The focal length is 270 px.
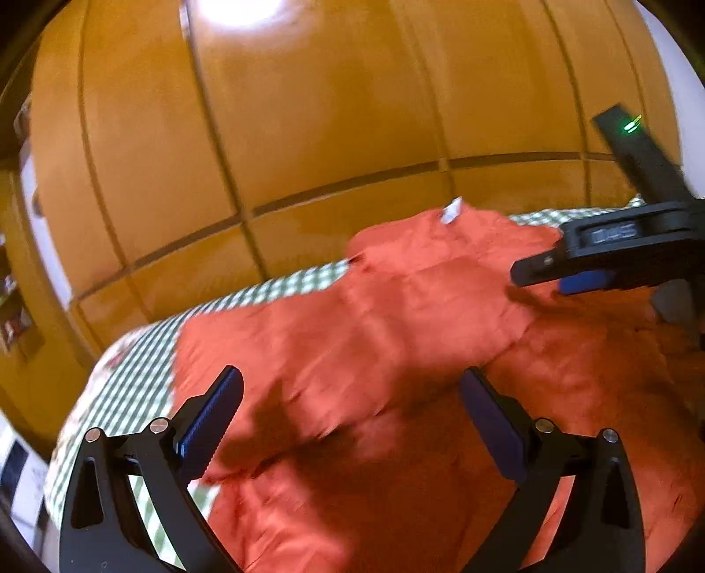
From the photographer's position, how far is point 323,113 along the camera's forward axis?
1.174ft

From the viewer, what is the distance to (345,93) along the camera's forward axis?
343mm

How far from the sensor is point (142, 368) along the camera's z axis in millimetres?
366

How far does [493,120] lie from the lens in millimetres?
362

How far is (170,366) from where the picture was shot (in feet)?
1.177

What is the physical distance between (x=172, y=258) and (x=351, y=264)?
0.390m

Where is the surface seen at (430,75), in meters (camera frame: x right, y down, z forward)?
(0.128, -0.365, 0.325)

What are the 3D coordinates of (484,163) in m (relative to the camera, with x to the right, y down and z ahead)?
(0.236, -0.238, 0.406)

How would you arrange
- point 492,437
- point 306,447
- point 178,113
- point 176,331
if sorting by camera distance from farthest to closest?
point 176,331 > point 178,113 > point 306,447 > point 492,437

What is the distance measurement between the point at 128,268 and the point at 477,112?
31.08 inches

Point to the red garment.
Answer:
[397, 318]

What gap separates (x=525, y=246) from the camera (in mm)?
277

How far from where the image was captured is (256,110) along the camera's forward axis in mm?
343

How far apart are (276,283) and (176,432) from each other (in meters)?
0.444

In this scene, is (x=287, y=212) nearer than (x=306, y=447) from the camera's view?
No

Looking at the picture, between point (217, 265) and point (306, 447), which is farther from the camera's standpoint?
point (217, 265)

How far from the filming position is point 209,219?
43.3 cm

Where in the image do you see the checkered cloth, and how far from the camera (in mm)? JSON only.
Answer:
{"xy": [128, 379], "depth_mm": 342}

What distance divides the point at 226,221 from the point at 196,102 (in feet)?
0.775
